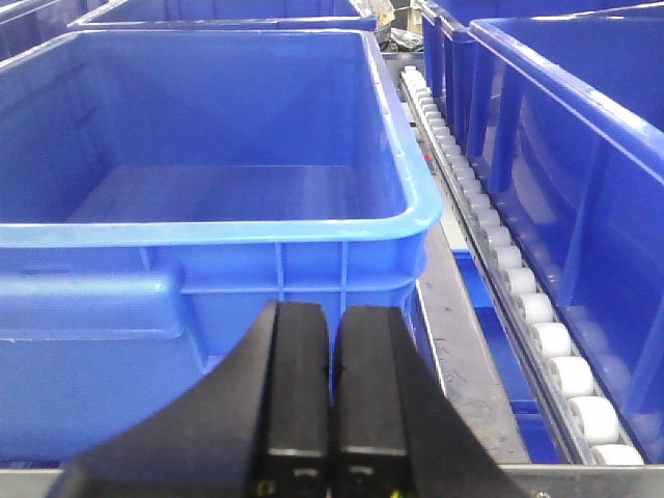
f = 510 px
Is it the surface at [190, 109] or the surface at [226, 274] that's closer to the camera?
the surface at [226, 274]

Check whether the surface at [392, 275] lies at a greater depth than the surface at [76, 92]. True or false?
false

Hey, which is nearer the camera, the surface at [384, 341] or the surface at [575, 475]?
the surface at [384, 341]

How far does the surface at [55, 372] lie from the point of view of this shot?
approximately 0.232 m

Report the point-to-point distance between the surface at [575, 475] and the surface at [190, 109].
approximately 0.491 m

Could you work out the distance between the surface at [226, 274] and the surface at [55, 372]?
approximately 0.099 m

